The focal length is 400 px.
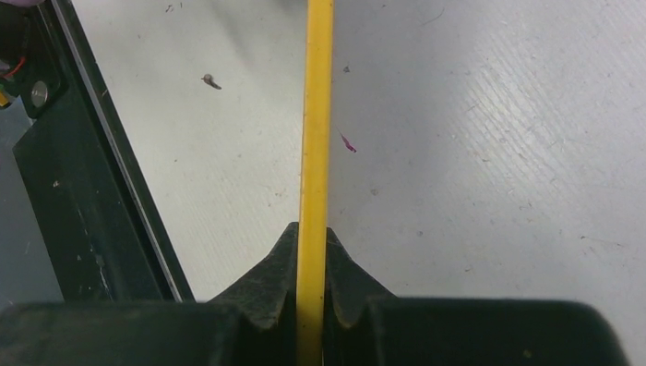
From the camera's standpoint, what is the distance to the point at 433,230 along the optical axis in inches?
10.78

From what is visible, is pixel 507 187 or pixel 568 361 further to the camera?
pixel 507 187

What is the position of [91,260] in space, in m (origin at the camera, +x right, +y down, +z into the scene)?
(-0.243, 0.081, 0.414)

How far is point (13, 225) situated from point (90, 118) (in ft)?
0.61

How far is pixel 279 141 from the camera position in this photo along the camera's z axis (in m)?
0.33

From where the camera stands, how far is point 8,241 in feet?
1.58

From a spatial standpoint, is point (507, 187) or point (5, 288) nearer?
point (507, 187)

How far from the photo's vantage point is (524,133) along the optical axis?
0.828 feet

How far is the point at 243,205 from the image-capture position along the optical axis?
33.9cm

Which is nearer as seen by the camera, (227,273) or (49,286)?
(227,273)

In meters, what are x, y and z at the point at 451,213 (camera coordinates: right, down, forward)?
(0.086, 0.021, 0.269)

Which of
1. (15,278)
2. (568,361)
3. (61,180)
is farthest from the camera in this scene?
(15,278)

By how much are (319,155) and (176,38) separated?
13.86 inches

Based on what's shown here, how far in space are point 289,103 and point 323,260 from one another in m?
0.26

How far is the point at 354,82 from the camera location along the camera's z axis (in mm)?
301

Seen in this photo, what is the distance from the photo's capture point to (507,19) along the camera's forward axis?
10.18 inches

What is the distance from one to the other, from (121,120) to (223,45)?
141 mm

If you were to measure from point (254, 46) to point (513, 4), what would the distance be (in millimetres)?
198

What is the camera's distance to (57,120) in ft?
1.46

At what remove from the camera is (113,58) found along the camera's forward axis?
413mm

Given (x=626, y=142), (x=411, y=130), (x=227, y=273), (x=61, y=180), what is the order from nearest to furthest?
(x=626, y=142) → (x=411, y=130) → (x=227, y=273) → (x=61, y=180)

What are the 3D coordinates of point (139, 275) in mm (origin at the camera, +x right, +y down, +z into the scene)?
(-179, 90, 386)

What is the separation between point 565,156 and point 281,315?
0.768 feet
